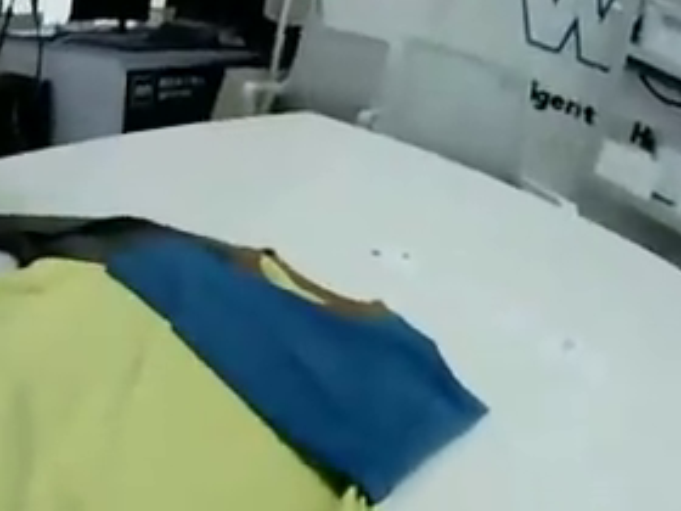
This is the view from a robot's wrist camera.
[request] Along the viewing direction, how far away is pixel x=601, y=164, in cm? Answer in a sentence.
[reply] The distance between the lens and pixel x=601, y=164 is 189.5 cm.
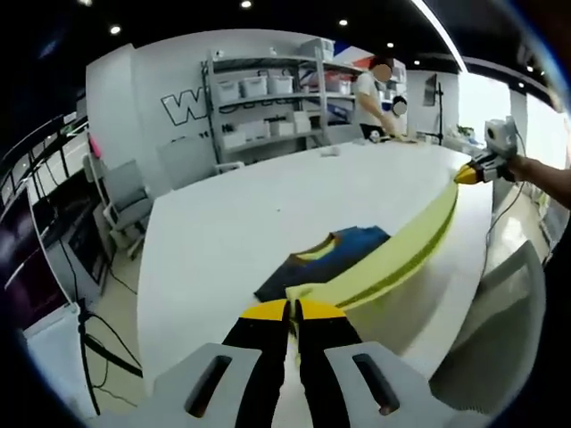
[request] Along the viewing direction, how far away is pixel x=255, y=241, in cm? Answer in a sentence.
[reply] The distance between the lens and pixel x=255, y=241 is 49.1 cm.
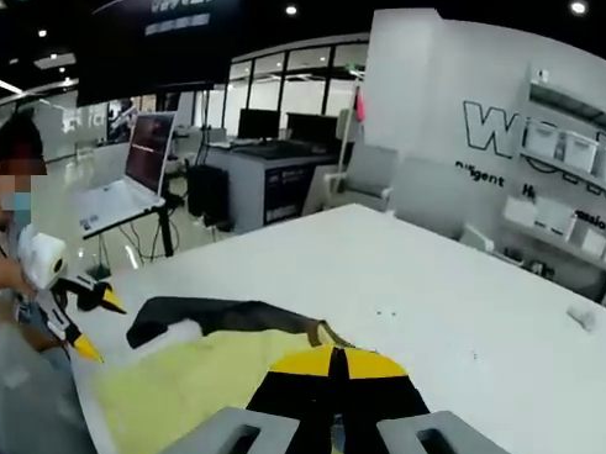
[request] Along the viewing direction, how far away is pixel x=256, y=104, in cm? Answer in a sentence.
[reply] The distance between the lens and pixel x=256, y=104 is 465.5 cm.
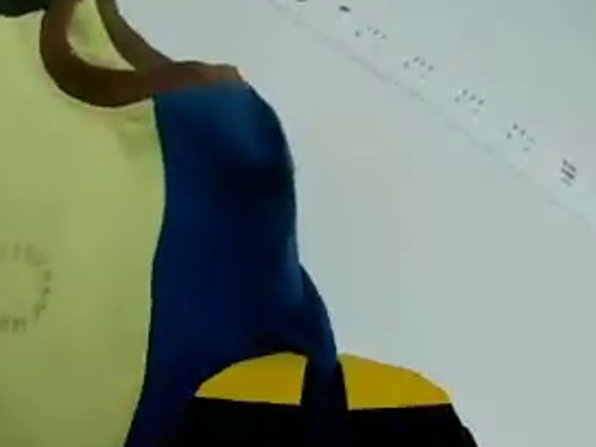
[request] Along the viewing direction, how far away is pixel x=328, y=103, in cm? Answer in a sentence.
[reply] The distance between the lens and pixel x=328, y=103 is 24.9 cm.
